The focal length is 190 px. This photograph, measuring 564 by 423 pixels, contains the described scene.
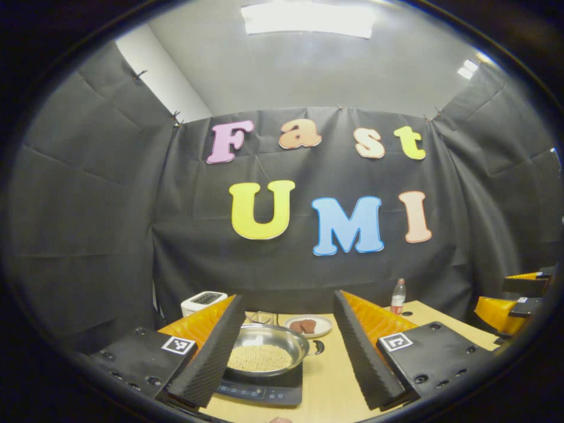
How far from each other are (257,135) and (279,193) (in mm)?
492

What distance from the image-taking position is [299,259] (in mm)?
887

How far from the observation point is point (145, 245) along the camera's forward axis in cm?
88.3

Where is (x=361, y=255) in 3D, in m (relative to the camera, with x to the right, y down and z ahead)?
(0.395, 0.250, 0.851)

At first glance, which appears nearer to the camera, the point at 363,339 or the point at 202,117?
the point at 363,339

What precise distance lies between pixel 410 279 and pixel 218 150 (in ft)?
4.721

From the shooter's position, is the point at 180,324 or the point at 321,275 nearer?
the point at 180,324

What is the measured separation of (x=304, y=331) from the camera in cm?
61.6

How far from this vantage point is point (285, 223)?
3.077 feet

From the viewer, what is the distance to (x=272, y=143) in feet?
3.546

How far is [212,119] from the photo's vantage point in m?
1.222

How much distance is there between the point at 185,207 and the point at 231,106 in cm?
215.0

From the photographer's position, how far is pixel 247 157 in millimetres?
1070

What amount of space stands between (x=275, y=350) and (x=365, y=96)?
293.6 cm

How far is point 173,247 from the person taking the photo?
96.0cm

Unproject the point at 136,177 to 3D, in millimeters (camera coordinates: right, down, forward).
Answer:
(-858, -232, 843)
